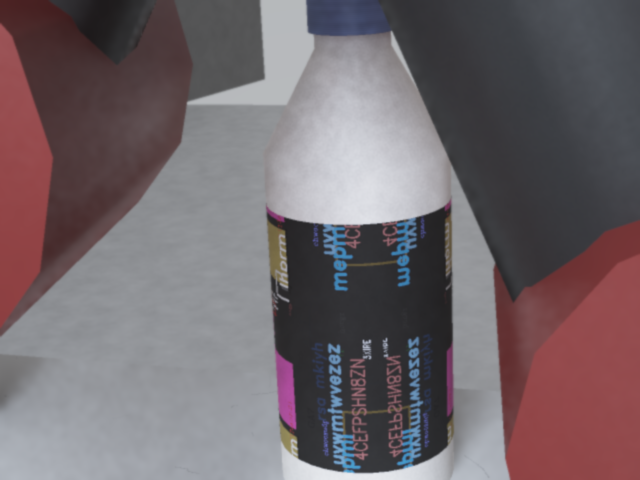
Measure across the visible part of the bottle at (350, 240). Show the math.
Actual span ≈ 6.3 cm
Edge pixels: (268, 241), (451, 239)
Span in pixels = √((451 - 268)² + (241 - 239)²) = 183 px
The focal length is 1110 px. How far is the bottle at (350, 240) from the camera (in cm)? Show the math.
Distance from the camera = focal length × actual span / span in pixels = 1110 × 6.3 / 183 = 38.2 cm
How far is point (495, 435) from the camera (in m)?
0.440
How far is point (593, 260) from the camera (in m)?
0.208
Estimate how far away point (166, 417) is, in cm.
46.9
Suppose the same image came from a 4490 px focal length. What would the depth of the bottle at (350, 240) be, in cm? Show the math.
Distance from the camera = focal length × actual span / span in pixels = 4490 × 6.3 / 183 = 154.6 cm
